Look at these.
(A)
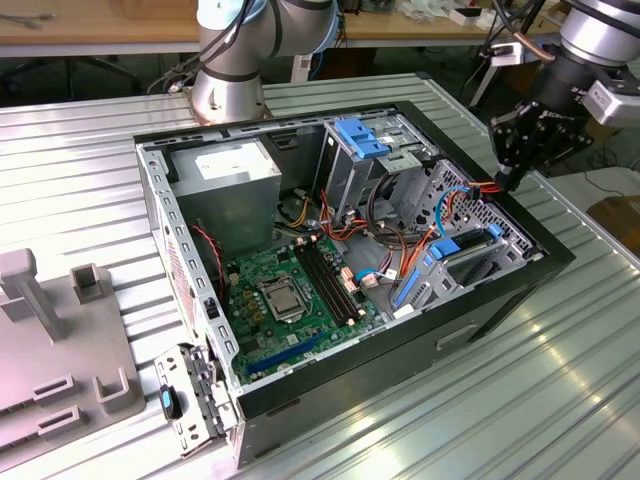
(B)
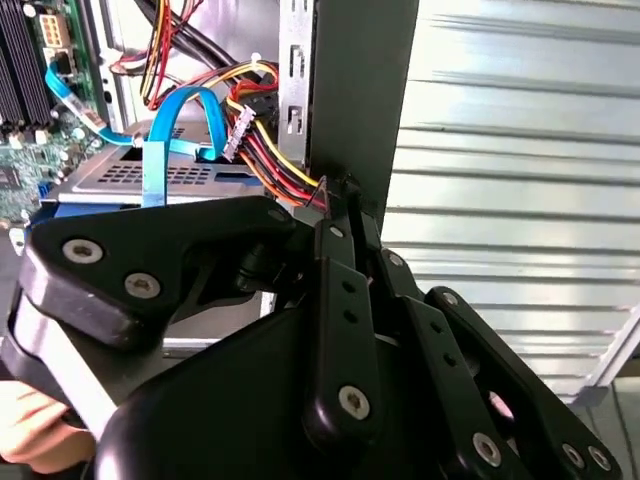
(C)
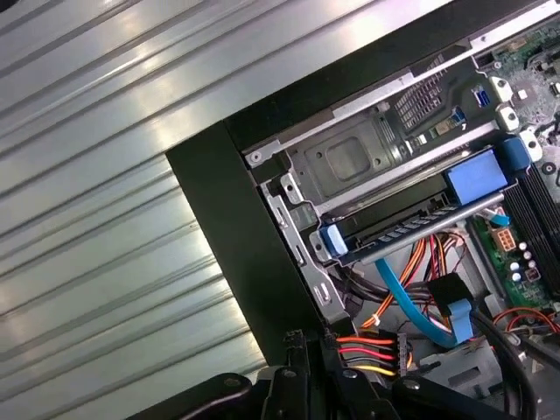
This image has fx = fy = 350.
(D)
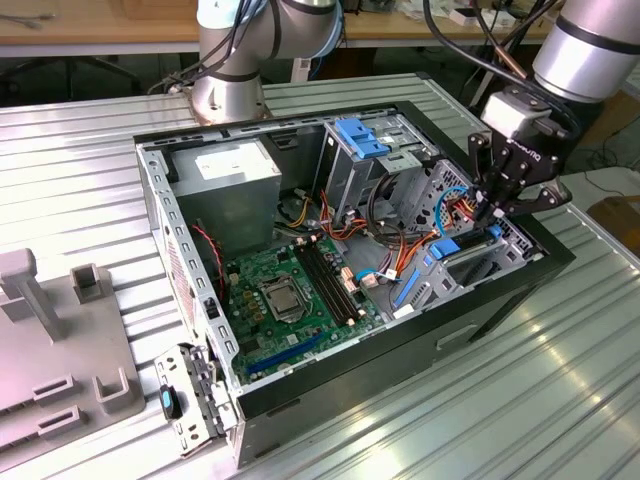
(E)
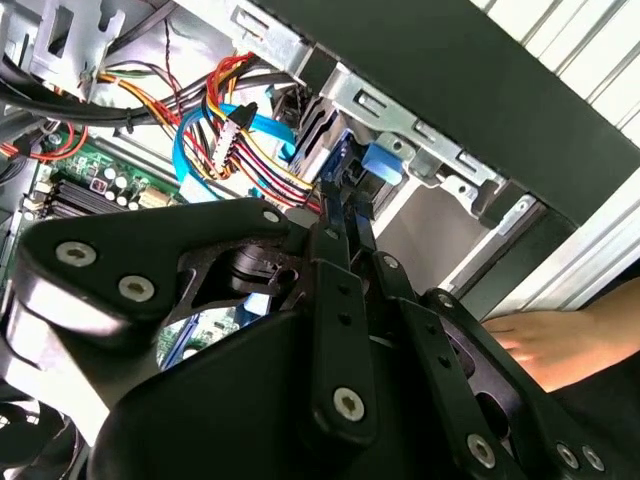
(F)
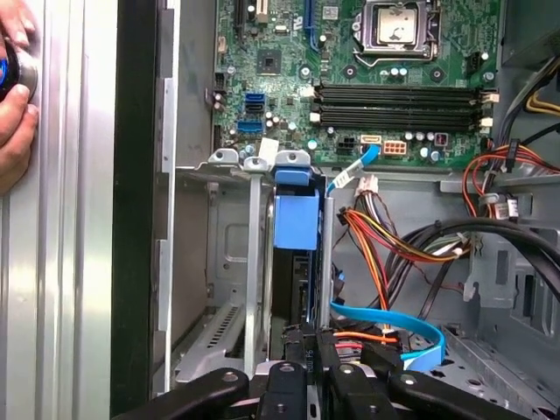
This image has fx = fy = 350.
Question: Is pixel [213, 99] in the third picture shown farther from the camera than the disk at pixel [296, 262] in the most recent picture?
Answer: yes

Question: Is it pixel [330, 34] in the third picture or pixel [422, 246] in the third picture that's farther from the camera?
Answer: pixel [330, 34] in the third picture

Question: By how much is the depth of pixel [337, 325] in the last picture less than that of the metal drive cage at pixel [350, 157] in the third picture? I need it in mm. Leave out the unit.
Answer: 116

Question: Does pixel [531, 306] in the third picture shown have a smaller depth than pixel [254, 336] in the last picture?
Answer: no

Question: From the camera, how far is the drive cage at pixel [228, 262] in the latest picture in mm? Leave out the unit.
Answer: 333

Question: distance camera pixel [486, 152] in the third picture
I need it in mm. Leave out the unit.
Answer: 183

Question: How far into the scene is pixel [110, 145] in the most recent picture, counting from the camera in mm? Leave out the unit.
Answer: 340

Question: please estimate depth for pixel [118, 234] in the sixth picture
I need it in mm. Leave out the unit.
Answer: 161

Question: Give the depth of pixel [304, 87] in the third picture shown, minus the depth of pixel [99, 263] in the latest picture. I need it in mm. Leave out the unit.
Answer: -171

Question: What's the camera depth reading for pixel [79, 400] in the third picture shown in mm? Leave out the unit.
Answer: 372

